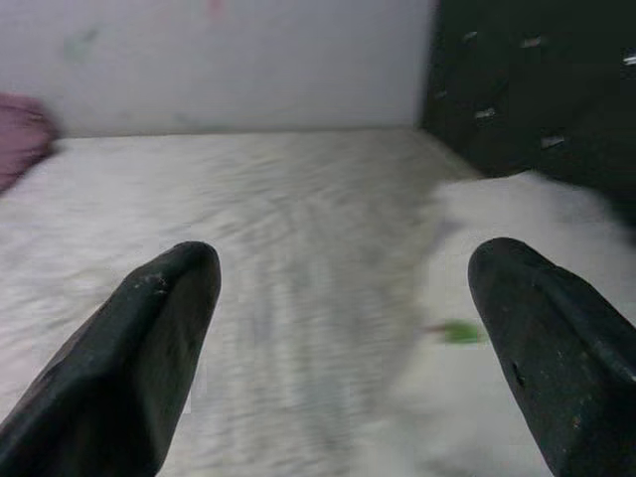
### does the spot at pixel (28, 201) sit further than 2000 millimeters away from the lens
no

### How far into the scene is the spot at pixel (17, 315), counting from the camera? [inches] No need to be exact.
The spot at pixel (17, 315) sits about 25 inches away.

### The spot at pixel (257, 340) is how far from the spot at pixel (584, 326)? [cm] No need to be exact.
56 centimeters or so.

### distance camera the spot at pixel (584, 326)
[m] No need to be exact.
0.06 meters from the camera.

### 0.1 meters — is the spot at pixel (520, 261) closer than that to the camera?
yes

